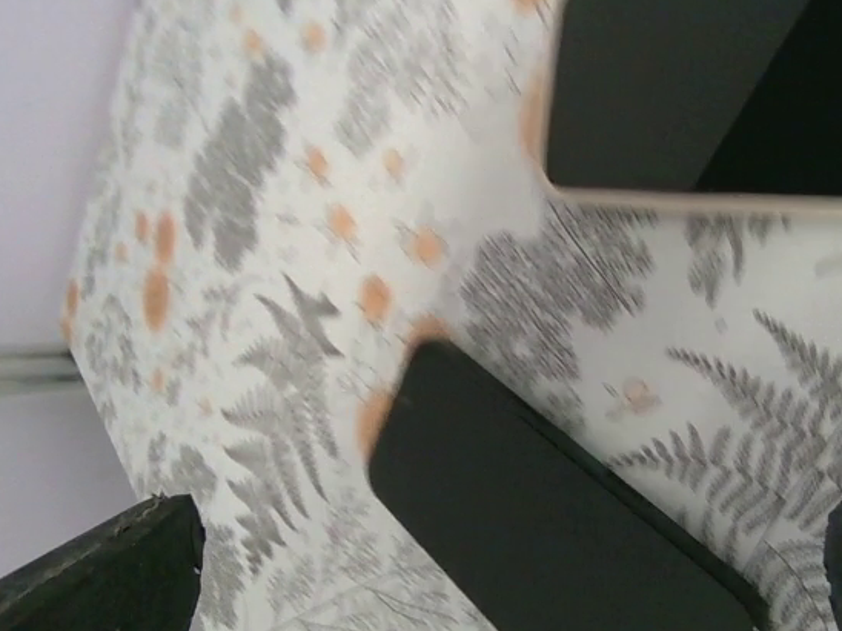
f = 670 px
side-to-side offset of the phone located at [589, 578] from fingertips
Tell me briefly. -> 2.5 centimeters to the right, more or less.
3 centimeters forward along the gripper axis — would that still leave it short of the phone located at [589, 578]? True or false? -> True.
